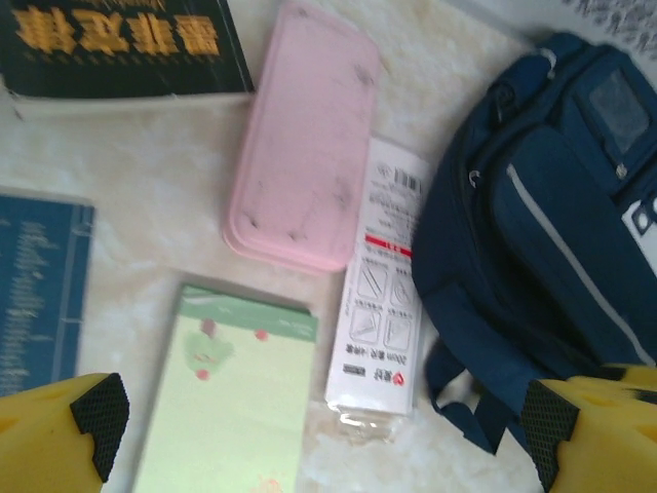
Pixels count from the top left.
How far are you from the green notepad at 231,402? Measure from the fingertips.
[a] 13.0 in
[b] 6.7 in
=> [b]
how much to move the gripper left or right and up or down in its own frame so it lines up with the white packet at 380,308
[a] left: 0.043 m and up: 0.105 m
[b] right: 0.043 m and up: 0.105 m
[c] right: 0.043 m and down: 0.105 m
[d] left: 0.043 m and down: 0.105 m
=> [c]
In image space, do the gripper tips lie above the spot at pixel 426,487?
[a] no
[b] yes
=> [b]
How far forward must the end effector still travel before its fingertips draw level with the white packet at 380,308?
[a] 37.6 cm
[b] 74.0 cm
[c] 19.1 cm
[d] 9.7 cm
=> [c]
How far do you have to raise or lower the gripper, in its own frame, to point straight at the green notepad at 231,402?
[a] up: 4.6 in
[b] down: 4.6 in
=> [b]
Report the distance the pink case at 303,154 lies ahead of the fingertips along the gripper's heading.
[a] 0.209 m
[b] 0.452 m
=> [a]
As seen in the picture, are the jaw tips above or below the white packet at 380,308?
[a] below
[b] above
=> [a]
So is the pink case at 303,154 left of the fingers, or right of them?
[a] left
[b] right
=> [a]
